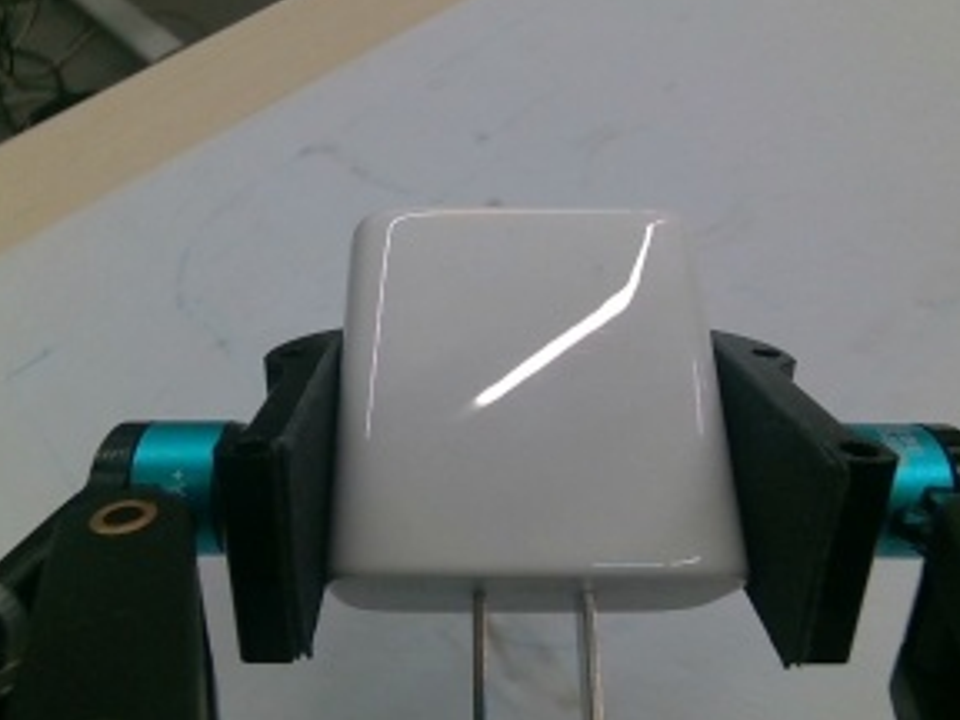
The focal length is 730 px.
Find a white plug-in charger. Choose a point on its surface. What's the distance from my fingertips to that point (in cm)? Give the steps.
Where the fingertips would meet: at (518, 428), depth ≈ 11.4 cm
White plug-in charger: at (538, 498), depth ≈ 8.7 cm
Forward = object depth - fingertip depth = 8.7 - 11.4 = -2.7 cm
Right of the fingertips ≈ 0.0 cm
Down from the fingertips ≈ 0.7 cm
Total distance = √(forward² + right² + down²) = √((-2.7)² + 0.0² + 0.7²) = 2.8 cm
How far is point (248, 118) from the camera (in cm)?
25.4
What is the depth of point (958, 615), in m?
0.065
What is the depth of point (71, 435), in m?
0.193
